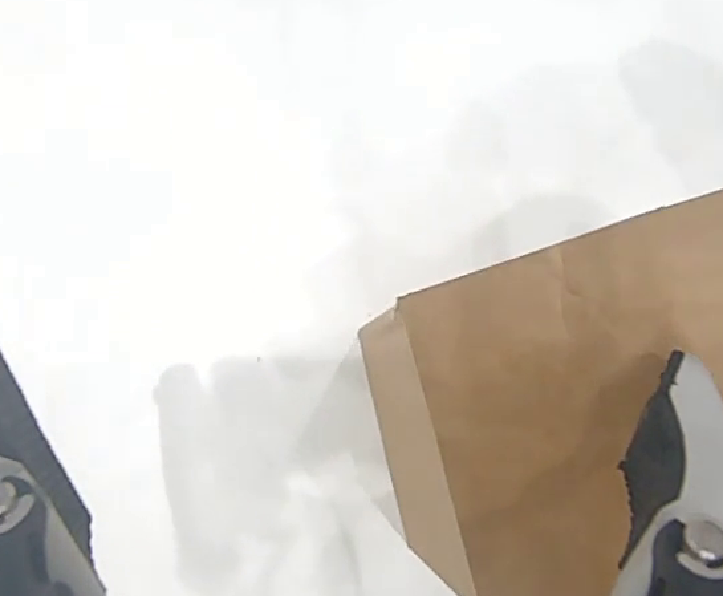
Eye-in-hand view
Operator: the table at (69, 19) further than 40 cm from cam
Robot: No.
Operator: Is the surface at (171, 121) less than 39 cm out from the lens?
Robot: Yes.
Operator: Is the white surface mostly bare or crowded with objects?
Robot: It is mostly bare.
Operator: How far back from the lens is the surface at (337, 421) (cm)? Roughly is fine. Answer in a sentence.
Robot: From where the picture was taken, the surface at (337, 421) is about 23 cm away.
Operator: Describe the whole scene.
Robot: A brown paper or cardboard item with a folded edge lies on a bright white surface, running off the right side of the view. Two grey and black gripper fingers show at the lower left and lower right, and soft grey shadows fall across the surface.
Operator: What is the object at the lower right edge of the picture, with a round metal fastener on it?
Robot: It is one of the gripper's fingers, coloured grey and black.
